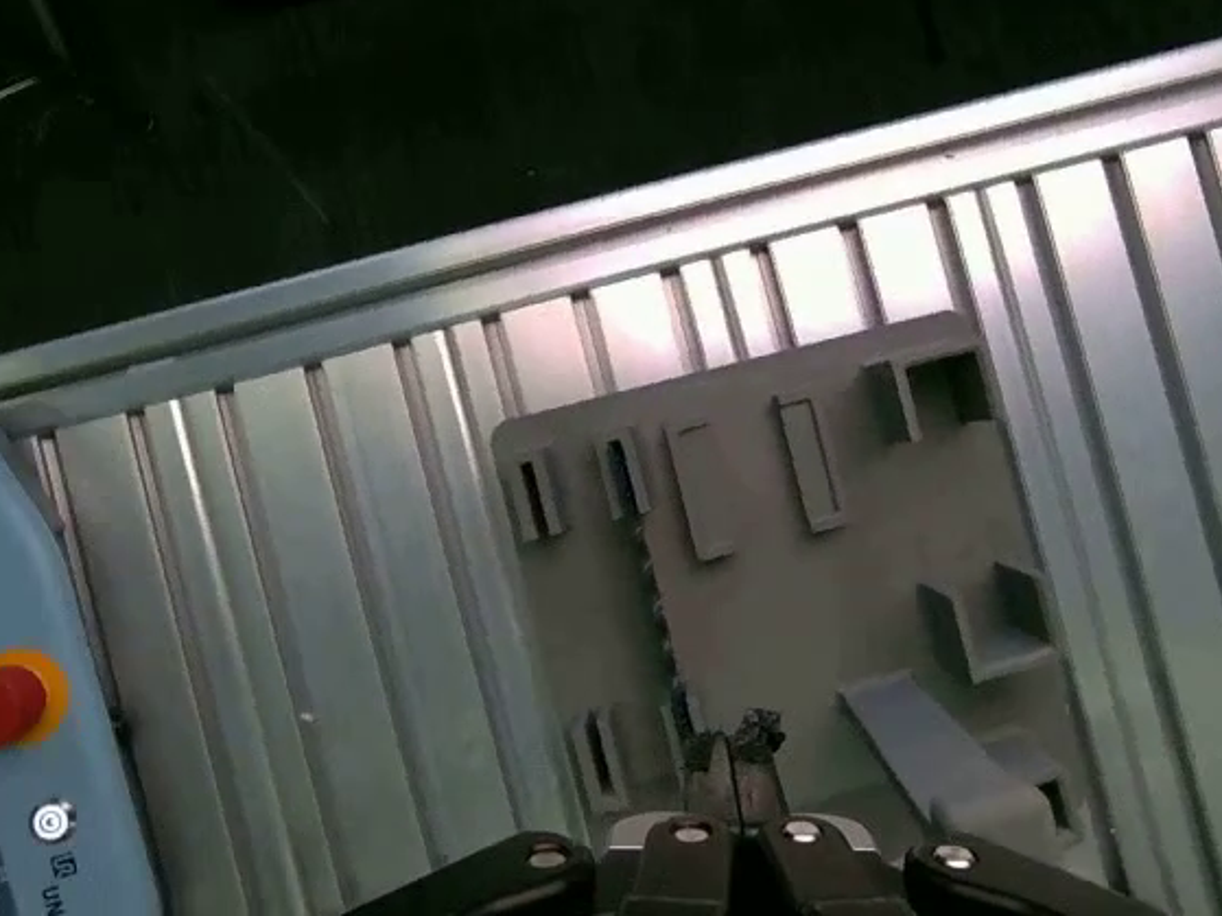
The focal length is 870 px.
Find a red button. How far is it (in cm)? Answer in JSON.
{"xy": [7, 696], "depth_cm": 31.5}
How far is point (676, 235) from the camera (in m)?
0.375
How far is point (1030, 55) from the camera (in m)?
1.202
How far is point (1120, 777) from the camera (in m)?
0.368
